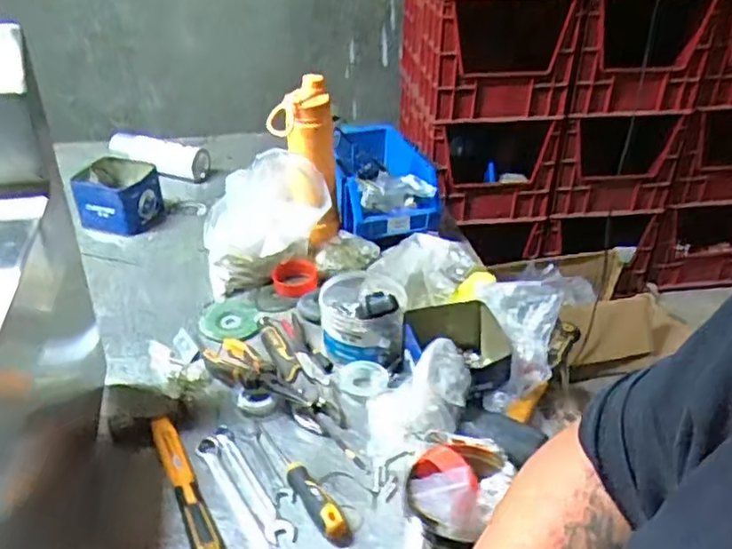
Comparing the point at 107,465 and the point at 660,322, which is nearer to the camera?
the point at 107,465

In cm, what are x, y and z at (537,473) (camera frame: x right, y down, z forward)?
(9.7, 11.2, 38.0)

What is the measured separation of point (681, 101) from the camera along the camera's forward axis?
6.904 ft

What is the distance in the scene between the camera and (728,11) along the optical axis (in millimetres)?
1934

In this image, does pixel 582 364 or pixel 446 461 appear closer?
pixel 446 461

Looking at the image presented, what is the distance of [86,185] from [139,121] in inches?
39.91

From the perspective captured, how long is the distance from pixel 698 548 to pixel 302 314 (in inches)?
31.44

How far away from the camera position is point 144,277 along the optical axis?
1095mm

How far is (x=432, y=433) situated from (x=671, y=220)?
1927mm

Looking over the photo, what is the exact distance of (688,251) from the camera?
244.2 cm

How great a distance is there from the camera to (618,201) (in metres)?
2.219

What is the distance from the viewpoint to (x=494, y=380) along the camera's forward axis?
32.13 inches

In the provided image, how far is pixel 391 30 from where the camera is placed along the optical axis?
1.882 metres

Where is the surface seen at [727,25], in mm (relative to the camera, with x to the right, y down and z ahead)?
(1052, -726, 1972)

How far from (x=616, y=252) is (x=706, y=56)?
2.208 ft

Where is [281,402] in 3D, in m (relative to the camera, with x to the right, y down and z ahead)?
(-0.104, 0.157, 0.829)

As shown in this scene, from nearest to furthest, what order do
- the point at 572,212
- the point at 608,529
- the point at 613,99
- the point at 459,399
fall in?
the point at 608,529, the point at 459,399, the point at 613,99, the point at 572,212

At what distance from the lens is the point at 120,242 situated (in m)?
1.167

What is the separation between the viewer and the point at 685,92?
6.853 feet

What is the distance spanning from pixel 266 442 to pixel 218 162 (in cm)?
86.7

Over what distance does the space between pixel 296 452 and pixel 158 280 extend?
43.8cm

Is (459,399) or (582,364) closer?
(459,399)

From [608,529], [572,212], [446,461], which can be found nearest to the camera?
[608,529]
